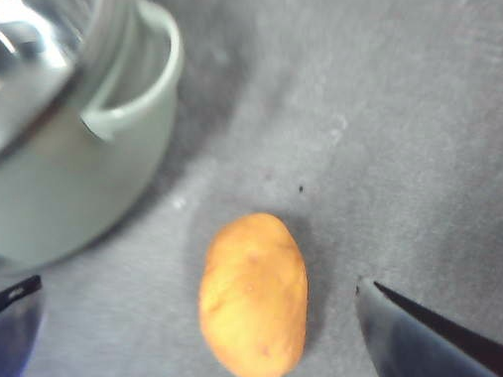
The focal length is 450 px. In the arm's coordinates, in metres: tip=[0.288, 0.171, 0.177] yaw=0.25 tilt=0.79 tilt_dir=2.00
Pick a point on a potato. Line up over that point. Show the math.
Potato: at (254, 297)
Going straight down, the gripper lands at: (236, 332)
Error right in the image ≈ 0.011 m
Error up in the image ≈ 0.017 m
Image right, in the arm's axes = (cos(yaw), sin(yaw)) = (cos(0.25), sin(0.25)) = (0.969, 0.247)
Image up, in the arm's axes = (-sin(yaw), cos(yaw)) = (-0.247, 0.969)
Move = error right · image right + error up · image up = 0.011 · (0.969, 0.247) + 0.017 · (-0.247, 0.969) = (0.006, 0.019) m
Target = tip + move = (0.288, 0.171) + (0.006, 0.019) = (0.294, 0.190) m
Length of the move = √(0.006² + 0.019²) = 0.01992 m
Lined up to begin with (within 0.02 m)? 0.01992 < 0.02, so yes
